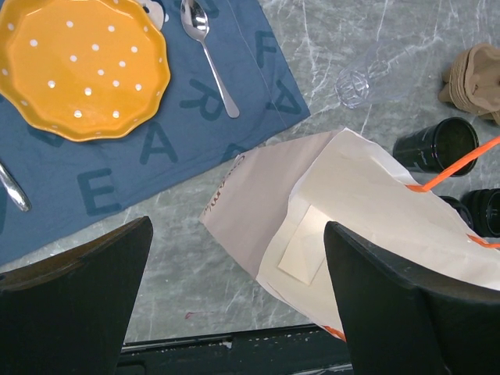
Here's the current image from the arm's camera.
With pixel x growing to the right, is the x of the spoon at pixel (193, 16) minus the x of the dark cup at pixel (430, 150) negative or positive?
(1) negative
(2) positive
1
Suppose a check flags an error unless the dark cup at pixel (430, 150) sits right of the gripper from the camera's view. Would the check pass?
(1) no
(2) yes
2
